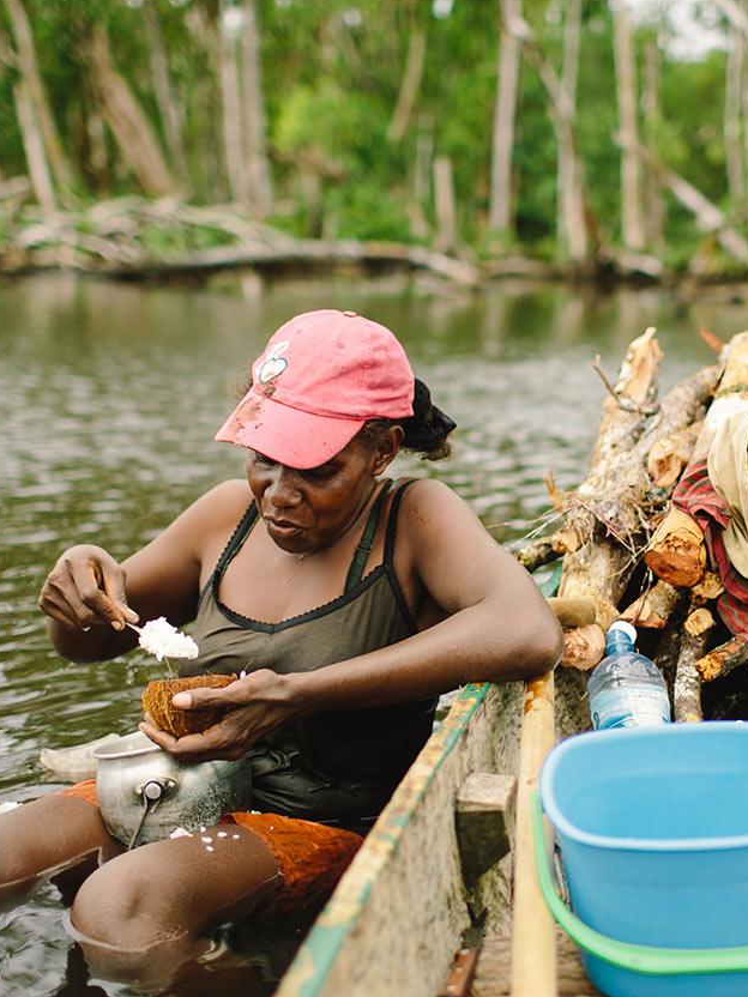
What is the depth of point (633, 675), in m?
3.17
